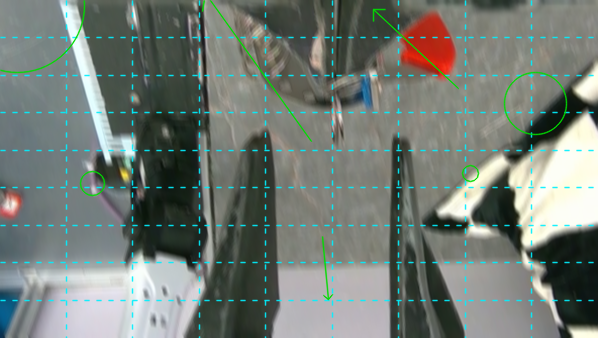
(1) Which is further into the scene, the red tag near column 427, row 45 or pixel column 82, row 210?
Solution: pixel column 82, row 210
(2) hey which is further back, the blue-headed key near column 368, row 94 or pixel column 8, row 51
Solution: pixel column 8, row 51
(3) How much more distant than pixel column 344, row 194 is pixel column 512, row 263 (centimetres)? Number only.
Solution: 22.5
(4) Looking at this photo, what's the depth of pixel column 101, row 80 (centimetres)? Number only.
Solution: 48.6
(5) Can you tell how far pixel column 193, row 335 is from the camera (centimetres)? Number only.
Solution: 11.2
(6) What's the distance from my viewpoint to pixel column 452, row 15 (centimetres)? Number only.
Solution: 45.4
